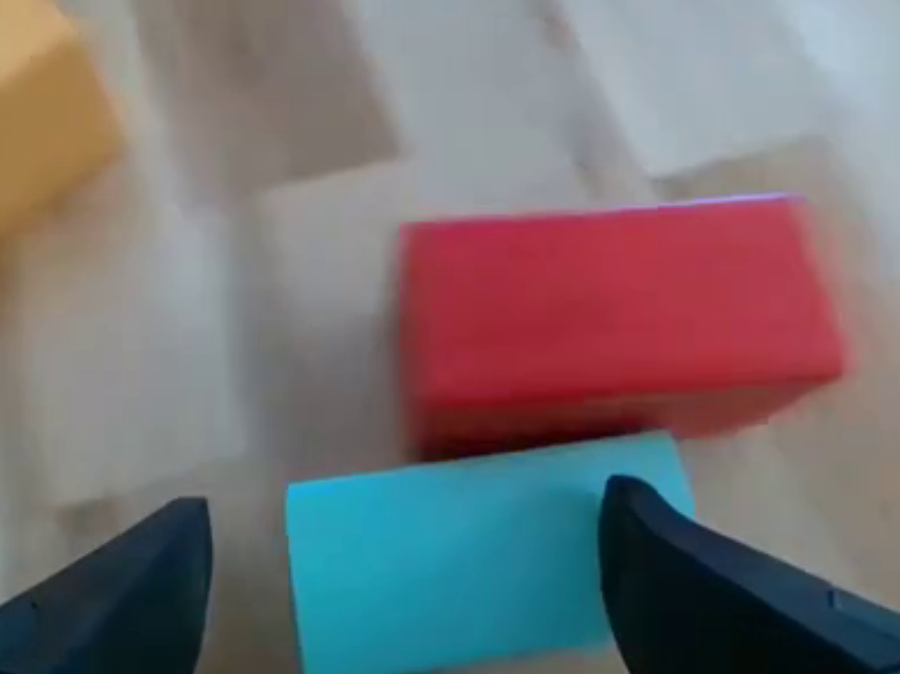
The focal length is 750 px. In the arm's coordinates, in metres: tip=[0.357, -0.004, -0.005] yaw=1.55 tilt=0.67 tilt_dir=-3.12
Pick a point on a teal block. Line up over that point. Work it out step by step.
Teal block: pixel (441, 548)
Spot straight below the gripper: (416, 527)
Error right in the image ≈ 0.003 m
Error up in the image ≈ -0.004 m
Image right, in the arm's axes = (cos(yaw), sin(yaw)) = (cos(1.55), sin(1.55)) = (0.021, 1.000)
Image up, in the arm's axes = (-sin(yaw), cos(yaw)) = (-1.000, 0.021)
Move = error right × image right + error up × image up = 0.003 × (0.021, 1.000) + (-0.004) × (-1.000, 0.021) = (0.004, 0.003) m
New position = tip + move = (0.357, -0.004) + (0.004, 0.003) = (0.361, -0.001) m
Distance to move = √(0.004² + 0.003²) = 0.005 m
Already lined up (within 0.02 m)? 0.005 < 0.02, so yes
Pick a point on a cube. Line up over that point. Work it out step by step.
Cube: pixel (626, 319)
Spot straight below the gripper: (416, 527)
Error right in the image ≈ 0.026 m
Error up in the image ≈ 0.023 m
Image right, in the arm's axes = (cos(yaw), sin(yaw)) = (cos(1.55), sin(1.55)) = (0.021, 1.000)
Image up, in the arm's axes = (-sin(yaw), cos(yaw)) = (-1.000, 0.021)
Move = error right × image right + error up × image up = 0.026 × (0.021, 1.000) + 0.023 × (-1.000, 0.021) = (-0.022, 0.026) m
New position = tip + move = (0.357, -0.004) + (-0.022, 0.026) = (0.335, 0.022) m
Distance to move = √((-0.022)² + 0.026²) = 0.034 m
Already lined up (within 0.02 m)? 0.034 ≥ 0.02, so no
